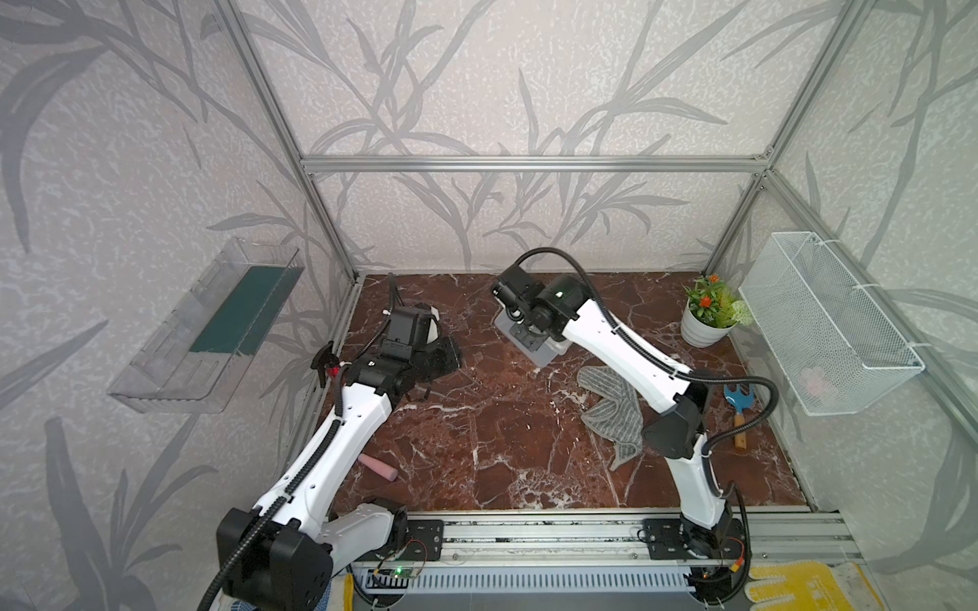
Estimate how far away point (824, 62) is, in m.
0.775
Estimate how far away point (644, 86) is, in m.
0.844
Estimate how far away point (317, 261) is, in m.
1.082
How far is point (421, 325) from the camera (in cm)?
61.0
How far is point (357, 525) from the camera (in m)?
0.559
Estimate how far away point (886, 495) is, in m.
0.687
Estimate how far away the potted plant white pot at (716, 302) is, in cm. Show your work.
Actual size ~ 15.6 cm
Edges: (694, 279), (737, 326)
Size in pixels = sqrt((737 - 694)**2 + (326 - 279)**2) = 64 px
Focal length ~ 380 px
Distance = focal length * actual size / size in pixels = 380 * 15.6 / 64 = 92.6 cm
